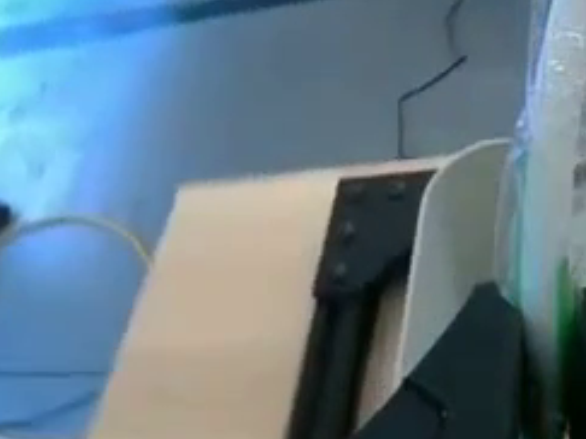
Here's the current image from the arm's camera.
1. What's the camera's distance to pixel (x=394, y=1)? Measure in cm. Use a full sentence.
Pixel (x=394, y=1) appears at a camera distance of 185.3 cm.
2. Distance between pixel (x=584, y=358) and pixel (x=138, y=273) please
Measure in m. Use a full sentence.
A string stretched from pixel (x=584, y=358) to pixel (x=138, y=273) would measure 1.671 m.
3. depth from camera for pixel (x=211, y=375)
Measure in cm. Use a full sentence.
Relative to the camera, pixel (x=211, y=375) sits at a depth of 37.1 cm.
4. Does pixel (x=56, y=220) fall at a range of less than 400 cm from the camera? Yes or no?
yes
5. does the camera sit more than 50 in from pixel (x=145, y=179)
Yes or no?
yes
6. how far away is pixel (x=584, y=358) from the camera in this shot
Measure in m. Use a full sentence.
Pixel (x=584, y=358) is at a depth of 0.078 m.
